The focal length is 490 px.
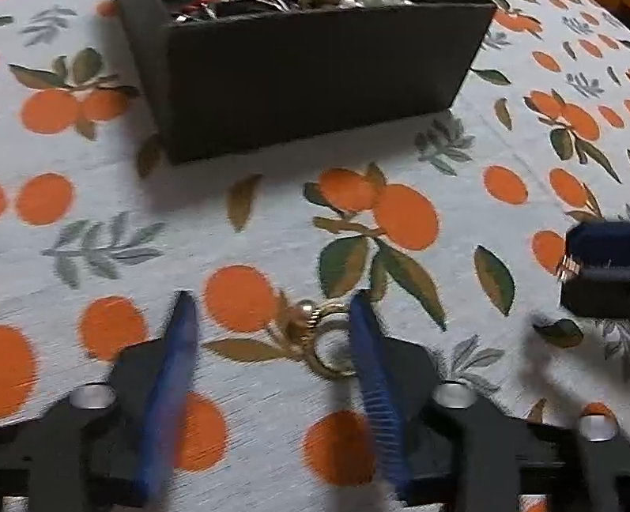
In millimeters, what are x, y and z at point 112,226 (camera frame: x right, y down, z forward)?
(-63, -8, 144)

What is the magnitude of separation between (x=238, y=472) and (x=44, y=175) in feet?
0.379

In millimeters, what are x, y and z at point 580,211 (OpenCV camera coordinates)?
(118, -16, 192)

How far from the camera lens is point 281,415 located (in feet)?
0.411

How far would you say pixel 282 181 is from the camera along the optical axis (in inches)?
6.57

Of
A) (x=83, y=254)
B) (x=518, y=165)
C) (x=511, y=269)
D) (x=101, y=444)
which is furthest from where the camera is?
(x=518, y=165)

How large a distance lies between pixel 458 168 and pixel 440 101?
3.3cm

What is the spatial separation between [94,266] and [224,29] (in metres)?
0.079

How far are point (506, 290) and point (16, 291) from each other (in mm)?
158

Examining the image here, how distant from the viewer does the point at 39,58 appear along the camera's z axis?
6.99 inches

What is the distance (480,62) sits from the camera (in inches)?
9.43

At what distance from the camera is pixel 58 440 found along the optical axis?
67mm

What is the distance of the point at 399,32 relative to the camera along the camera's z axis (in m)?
0.151

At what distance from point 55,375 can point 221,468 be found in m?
0.050

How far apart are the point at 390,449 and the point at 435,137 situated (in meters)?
0.147

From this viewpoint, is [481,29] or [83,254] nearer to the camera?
[83,254]

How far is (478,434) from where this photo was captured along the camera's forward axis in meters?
0.073

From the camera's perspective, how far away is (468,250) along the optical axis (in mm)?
168

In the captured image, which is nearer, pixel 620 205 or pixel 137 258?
pixel 137 258

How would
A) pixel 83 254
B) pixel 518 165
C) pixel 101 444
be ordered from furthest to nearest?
1. pixel 518 165
2. pixel 83 254
3. pixel 101 444

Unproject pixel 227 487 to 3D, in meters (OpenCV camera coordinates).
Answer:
(-0.021, 0.059, 0.112)

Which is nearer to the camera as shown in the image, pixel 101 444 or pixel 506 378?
pixel 101 444

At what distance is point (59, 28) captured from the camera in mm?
191
